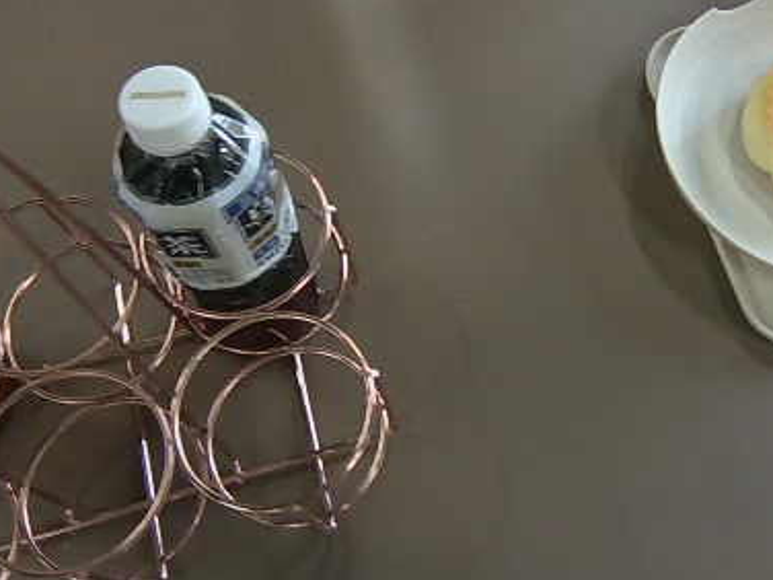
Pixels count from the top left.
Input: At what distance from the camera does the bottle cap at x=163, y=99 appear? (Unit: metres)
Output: The camera sees the bottle cap at x=163, y=99 at a depth of 0.350 m.
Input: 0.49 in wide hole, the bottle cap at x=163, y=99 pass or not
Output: No.
